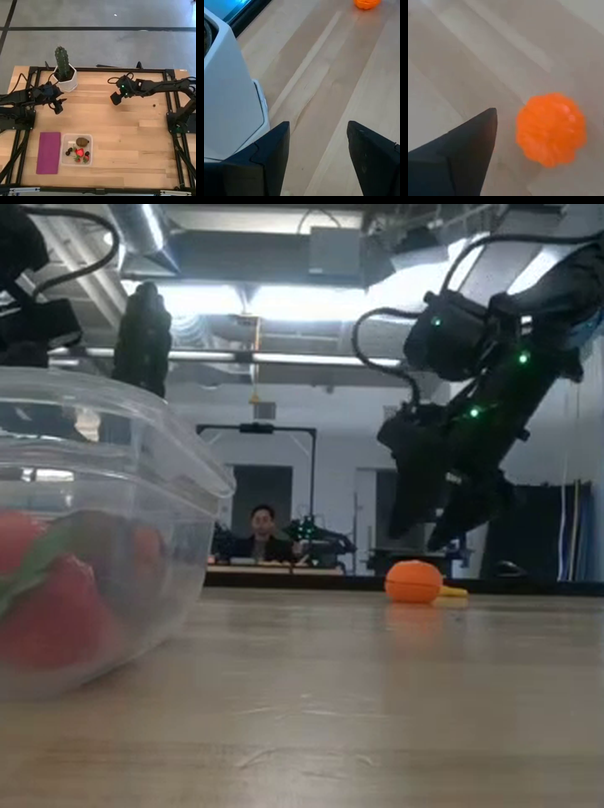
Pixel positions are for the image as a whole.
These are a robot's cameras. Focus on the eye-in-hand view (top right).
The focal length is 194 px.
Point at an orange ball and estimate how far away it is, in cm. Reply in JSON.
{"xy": [550, 129], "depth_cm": 13.2}
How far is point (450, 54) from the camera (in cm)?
19.6
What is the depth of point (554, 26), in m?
0.187
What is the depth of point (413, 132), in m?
0.181
